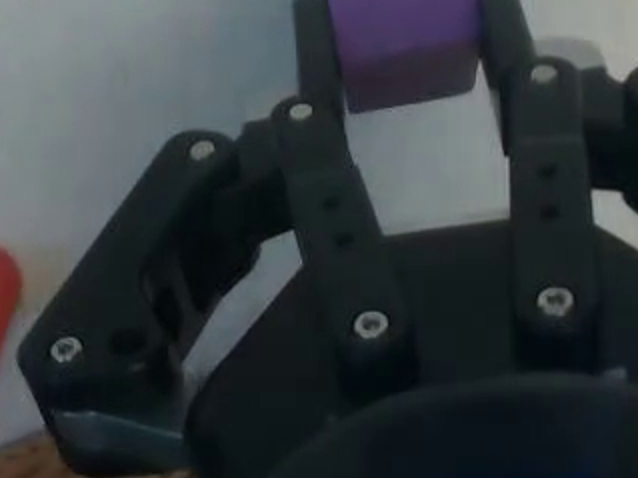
Q1. The spot at pixel (269,249) is less than 170 millimetres from camera, true?
A1. No.

Q2. How far is the spot at pixel (221,339) from where the picture was taken in mm?
A2. 415 millimetres.

Q3. What is the distance between the spot at pixel (265,301) and the spot at pixel (631,13), measured point to point in mm?
A3. 146 millimetres.

Q4. Check if the spot at pixel (635,241) is closer to camera than the spot at pixel (551,33).
A4. No.

Q5. Give me the depth of the spot at pixel (265,301). Report lengths in mm.
A5. 406 millimetres.

Q6. Work out how far the spot at pixel (631,13) is from the camera's viewpoint. Report lengths in mm.
A6. 351 millimetres.

Q7. How far does the camera sit from the spot at pixel (81,223) in mm?
A7. 383 millimetres.

